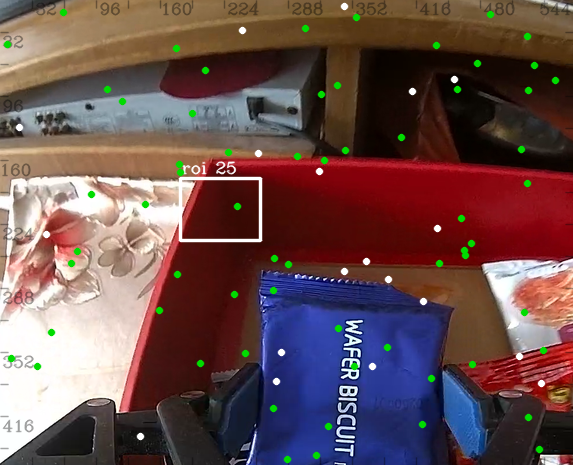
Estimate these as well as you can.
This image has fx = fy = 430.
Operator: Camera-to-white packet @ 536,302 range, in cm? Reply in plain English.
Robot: The photo places the white packet @ 536,302 at a depth of 19.1 cm.
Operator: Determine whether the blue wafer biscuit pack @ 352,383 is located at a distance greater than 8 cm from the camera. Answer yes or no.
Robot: yes
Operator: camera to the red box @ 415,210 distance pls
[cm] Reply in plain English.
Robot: The z-distance from the camera to the red box @ 415,210 is 21.5 cm.
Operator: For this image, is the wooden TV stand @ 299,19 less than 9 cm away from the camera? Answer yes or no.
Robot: no
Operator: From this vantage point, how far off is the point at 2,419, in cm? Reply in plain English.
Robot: Measured from the camera, the point at 2,419 is 19.4 cm away.
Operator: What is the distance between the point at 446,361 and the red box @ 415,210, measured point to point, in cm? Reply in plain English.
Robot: The red box @ 415,210 lies at a distance from the point at 446,361 of about 7.9 cm.
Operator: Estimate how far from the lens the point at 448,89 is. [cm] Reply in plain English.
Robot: Relative to the camera, the point at 448,89 sits at a depth of 29.5 cm.
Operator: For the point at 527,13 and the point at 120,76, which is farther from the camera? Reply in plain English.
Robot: Of the point at 527,13 and the point at 120,76, the camera is farther from the point at 120,76.
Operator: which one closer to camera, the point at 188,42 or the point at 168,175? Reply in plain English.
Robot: From the camera's viewpoint, the closer of the point at 188,42 and the point at 168,175 is the point at 188,42.
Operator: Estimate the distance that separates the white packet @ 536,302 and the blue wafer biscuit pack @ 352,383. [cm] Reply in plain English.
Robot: The actual distance between the white packet @ 536,302 and the blue wafer biscuit pack @ 352,383 is close to 12.1 cm.
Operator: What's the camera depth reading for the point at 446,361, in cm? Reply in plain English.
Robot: The z-distance from the camera to the point at 446,361 is 19.7 cm.
